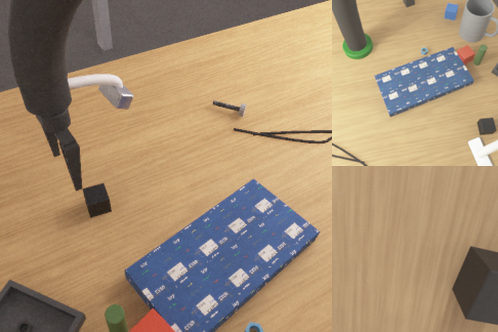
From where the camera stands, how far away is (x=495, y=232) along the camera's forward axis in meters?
0.141

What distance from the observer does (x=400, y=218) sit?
13.2 cm

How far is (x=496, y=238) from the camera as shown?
14.3cm

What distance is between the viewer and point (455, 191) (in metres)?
0.129
